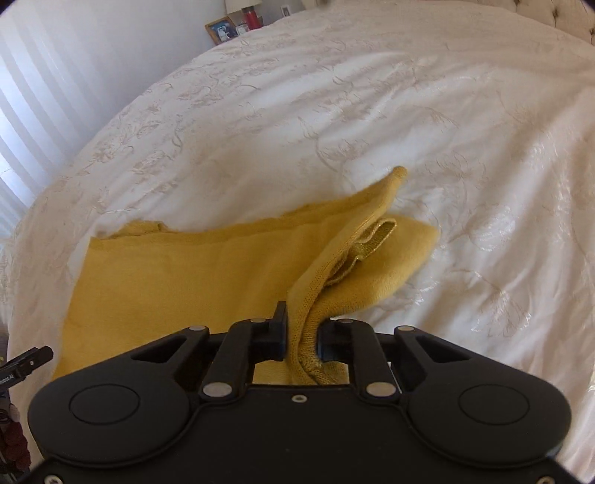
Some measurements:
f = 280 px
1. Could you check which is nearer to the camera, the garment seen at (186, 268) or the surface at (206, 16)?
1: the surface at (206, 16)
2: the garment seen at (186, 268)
2
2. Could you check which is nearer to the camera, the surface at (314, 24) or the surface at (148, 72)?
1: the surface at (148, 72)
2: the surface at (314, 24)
2
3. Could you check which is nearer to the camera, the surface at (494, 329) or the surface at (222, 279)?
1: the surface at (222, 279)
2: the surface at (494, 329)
2
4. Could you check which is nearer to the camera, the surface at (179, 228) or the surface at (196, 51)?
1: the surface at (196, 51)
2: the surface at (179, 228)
2
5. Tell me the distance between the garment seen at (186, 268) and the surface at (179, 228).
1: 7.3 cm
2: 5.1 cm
1
